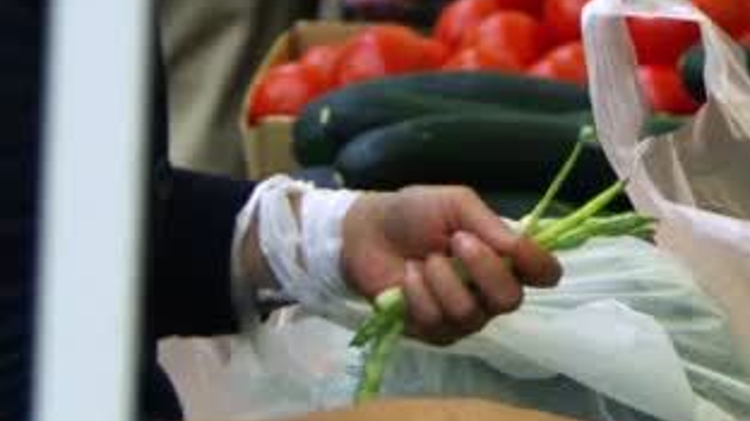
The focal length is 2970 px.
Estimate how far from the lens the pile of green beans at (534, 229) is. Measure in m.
around 1.52 m
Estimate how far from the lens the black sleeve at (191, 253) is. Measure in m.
around 1.56 m
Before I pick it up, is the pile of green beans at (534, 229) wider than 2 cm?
yep
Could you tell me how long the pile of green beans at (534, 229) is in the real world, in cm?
around 15 cm
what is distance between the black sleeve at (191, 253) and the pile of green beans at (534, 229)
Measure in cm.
around 19 cm
